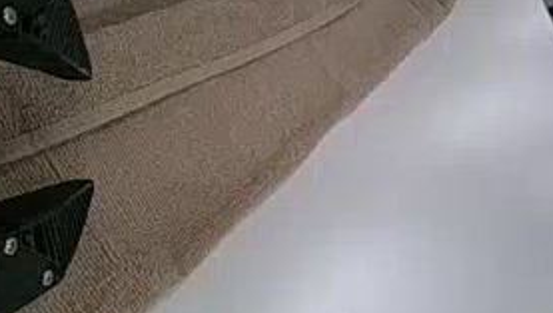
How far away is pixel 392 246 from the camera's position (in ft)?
1.182

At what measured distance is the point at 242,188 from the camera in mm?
261

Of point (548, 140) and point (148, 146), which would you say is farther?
point (548, 140)

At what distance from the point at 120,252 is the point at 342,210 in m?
0.174

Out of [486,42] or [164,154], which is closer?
[164,154]

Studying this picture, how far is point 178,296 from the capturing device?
0.239 meters

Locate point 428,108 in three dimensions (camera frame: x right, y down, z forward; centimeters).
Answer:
(14.6, -4.7, 43.0)

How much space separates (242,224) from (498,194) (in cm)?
33.2

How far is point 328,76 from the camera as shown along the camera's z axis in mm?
323

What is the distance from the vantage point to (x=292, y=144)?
0.290 metres

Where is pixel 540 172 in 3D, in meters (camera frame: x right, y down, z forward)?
(0.322, 0.019, 0.557)

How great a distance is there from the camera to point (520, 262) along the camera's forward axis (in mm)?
485

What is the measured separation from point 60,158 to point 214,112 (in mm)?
92

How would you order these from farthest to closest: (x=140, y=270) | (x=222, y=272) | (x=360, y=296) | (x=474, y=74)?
1. (x=474, y=74)
2. (x=360, y=296)
3. (x=222, y=272)
4. (x=140, y=270)

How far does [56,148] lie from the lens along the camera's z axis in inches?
7.84

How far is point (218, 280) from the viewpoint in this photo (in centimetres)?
25.6

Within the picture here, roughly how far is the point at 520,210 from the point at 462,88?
15.4 cm
